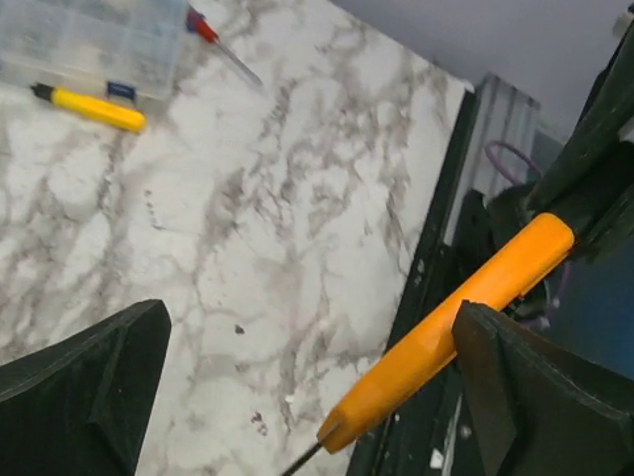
Question: quick check: the surface at column 498, row 429 or the surface at column 239, row 111 closer to cam?
Answer: The surface at column 498, row 429.

Question: Quick one: depth of the surface at column 543, row 402?
Answer: About 8.9 cm.

Question: Is the surface at column 307, row 8 nearer to the point the photo was taken from than the surface at column 160, row 125? Write 1 for yes and 0 for no.
Answer: 0

Question: How far from the camera would you say the surface at column 0, row 427 is?
Answer: About 7.5 cm.

Question: Estimate how far from the lens the surface at column 514, row 20 is.
Answer: About 65.3 cm.

Question: I need the actual distance from the surface at column 239, row 111 to the surface at column 0, row 427, not the on-screen one.
Answer: About 52.0 cm.

Question: How far do you reckon the surface at column 543, row 402 is from the surface at column 307, row 8?
Answer: About 66.3 cm.

Question: Find the real distance, not the image one, between the surface at column 498, row 429 and the surface at column 514, row 20.
Answer: About 66.3 cm.

